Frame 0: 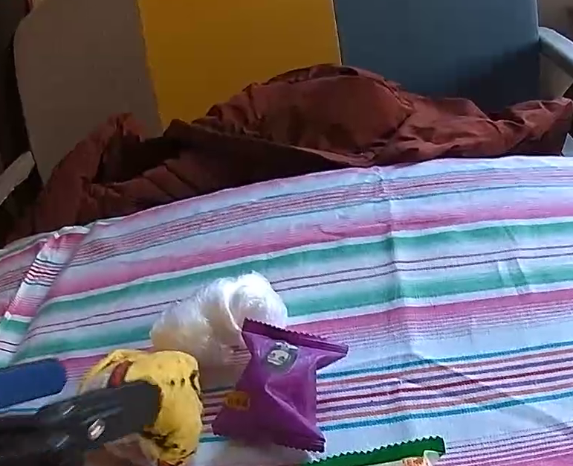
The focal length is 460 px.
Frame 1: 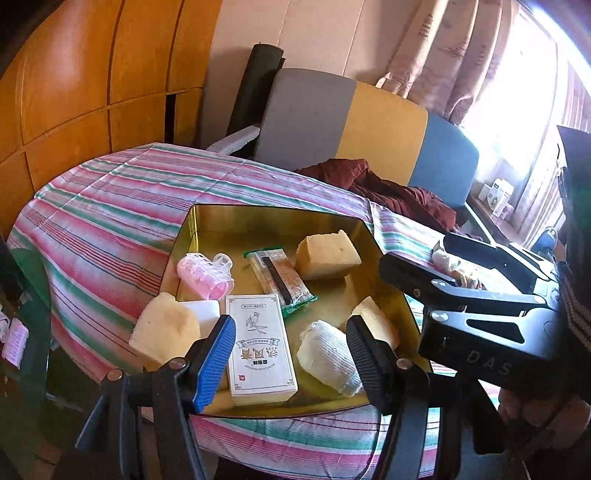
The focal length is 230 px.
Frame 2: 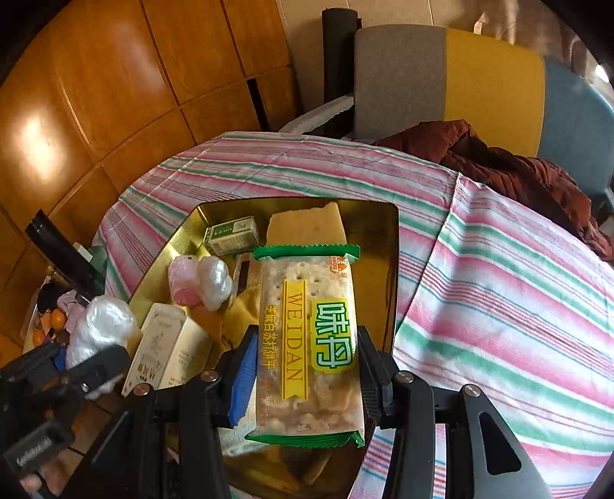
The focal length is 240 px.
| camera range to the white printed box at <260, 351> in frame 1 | 170 millimetres |
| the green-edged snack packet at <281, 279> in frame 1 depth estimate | 276 millimetres |
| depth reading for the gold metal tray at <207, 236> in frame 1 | 336 millimetres |
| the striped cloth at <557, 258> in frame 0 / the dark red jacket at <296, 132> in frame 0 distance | 305 millimetres |
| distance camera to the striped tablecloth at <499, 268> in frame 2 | 210 millimetres |
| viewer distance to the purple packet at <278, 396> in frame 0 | 189 millimetres |
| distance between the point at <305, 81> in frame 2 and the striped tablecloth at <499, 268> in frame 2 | 1407 millimetres |
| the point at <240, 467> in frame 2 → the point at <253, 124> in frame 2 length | 1270 millimetres |
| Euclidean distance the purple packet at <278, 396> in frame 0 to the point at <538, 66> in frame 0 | 830 millimetres |
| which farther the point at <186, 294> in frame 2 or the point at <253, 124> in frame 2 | the point at <253, 124> in frame 2 |
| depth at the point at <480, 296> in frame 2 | 198 millimetres |
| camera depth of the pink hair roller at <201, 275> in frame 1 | 238 millimetres |
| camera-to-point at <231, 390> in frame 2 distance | 71 millimetres |
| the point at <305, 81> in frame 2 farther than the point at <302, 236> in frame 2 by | 831 millimetres |
